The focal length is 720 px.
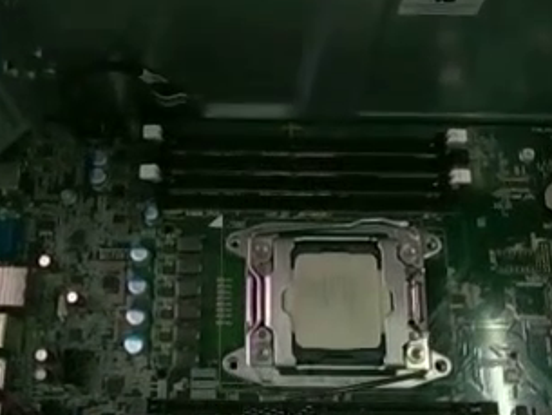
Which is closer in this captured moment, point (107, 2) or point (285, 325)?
point (107, 2)

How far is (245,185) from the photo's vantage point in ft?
1.157

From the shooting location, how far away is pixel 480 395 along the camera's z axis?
33.2 centimetres

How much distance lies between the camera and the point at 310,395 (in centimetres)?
32.8

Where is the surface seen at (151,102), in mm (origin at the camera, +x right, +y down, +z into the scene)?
(-60, -51, 343)

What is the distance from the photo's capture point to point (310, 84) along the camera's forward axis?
32.9 centimetres

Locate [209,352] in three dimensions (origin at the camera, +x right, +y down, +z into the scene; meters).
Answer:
(-0.031, 0.065, 0.331)

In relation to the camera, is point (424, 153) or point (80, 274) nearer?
point (80, 274)

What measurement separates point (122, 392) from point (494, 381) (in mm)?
168

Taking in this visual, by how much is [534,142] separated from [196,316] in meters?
0.191

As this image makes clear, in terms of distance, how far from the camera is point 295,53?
0.299 m

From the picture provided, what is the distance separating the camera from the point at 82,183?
349mm

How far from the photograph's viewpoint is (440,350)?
0.338m

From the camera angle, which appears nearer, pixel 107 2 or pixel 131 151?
pixel 107 2

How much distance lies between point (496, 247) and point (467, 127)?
62mm

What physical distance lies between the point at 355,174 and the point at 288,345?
8.9 centimetres

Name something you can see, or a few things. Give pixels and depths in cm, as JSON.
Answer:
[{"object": "metal-framed socket", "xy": [263, 256], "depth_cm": 33.8}, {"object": "cpu", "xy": [335, 298], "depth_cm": 33.3}]

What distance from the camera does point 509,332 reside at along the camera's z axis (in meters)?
0.342
